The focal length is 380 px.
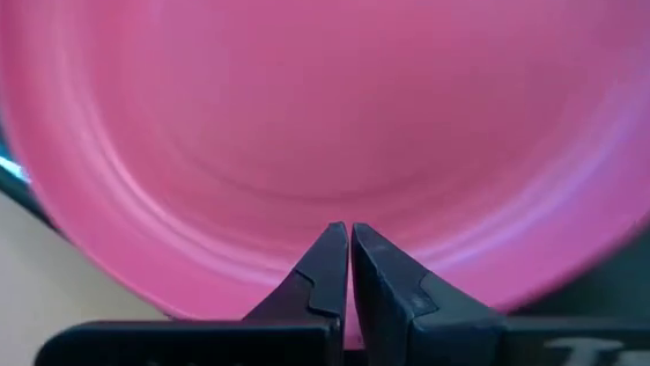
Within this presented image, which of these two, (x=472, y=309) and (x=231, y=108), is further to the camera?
(x=231, y=108)

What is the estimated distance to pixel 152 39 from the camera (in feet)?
0.47

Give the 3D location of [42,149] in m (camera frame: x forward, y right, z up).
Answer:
(0.138, -0.105, 0.012)

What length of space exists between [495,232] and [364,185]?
0.147 feet

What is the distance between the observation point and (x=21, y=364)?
166 mm

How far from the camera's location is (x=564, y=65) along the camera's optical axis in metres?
0.12

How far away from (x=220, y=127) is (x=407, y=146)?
0.227 feet

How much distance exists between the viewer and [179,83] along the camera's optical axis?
0.14 meters

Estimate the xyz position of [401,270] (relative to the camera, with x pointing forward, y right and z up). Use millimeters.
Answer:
(76, 15, -18)

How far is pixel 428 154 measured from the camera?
0.13 metres

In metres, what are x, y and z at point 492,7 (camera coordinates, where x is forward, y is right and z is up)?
(0.126, 0.056, 0.059)

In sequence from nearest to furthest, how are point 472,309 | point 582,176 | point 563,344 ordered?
point 563,344
point 472,309
point 582,176

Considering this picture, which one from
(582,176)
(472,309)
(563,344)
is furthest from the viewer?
(582,176)

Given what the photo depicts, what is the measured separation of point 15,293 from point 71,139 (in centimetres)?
8.8

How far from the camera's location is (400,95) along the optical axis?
0.433ft

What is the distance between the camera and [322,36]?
13.5 cm

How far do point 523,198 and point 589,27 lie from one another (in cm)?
5.9

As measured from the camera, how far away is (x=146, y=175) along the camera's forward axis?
0.14 m

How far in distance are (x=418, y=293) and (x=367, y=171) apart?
0.07m

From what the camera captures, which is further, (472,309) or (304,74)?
(304,74)

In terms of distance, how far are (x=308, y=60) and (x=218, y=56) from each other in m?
0.04

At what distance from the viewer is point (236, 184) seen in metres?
0.14
